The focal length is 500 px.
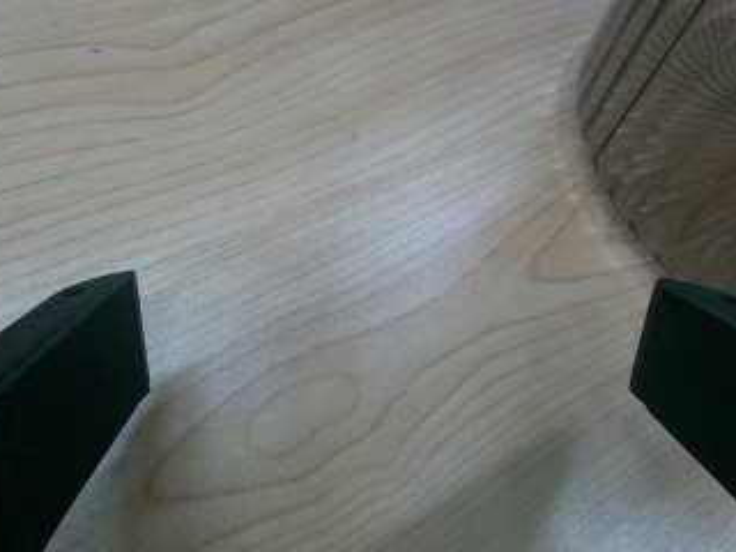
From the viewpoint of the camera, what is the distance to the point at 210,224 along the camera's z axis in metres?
0.120

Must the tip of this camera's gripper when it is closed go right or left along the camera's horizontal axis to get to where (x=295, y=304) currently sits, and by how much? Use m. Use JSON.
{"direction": "left", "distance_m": 0.020}

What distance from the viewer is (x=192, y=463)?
0.093 meters

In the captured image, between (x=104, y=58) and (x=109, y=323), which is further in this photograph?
(x=104, y=58)

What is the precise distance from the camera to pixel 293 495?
0.306ft

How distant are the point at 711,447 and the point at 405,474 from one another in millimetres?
51

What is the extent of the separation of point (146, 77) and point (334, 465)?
0.120 metres

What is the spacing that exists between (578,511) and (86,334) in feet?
0.312

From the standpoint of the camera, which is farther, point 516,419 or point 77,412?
point 516,419

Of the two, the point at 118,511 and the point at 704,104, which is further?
the point at 704,104

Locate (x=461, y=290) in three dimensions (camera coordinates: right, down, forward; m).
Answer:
(0.022, 0.004, 0.121)

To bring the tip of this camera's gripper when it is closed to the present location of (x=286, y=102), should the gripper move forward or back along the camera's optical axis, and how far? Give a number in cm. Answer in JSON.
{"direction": "forward", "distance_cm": 3.1}

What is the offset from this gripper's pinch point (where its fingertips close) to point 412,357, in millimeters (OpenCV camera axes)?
(6, 10, -3)

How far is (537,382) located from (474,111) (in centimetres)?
8.5

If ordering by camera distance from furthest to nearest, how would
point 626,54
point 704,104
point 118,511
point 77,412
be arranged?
point 626,54 > point 704,104 > point 118,511 > point 77,412

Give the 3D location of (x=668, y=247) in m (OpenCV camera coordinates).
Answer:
(0.076, -0.007, 0.130)

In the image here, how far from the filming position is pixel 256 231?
121 mm

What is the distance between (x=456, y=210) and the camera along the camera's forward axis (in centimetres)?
13.3

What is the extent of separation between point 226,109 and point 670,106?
0.113 meters

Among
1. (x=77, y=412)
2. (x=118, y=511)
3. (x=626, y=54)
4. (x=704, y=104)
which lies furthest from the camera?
(x=626, y=54)

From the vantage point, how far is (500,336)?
0.383 feet

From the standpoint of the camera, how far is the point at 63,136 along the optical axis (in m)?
0.127

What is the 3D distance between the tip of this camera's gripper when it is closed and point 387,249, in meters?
0.017

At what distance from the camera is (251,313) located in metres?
0.110

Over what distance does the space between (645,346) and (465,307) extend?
40mm

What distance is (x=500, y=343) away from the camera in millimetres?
116

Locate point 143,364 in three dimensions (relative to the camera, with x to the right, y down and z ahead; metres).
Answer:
(-0.041, 0.016, 0.090)
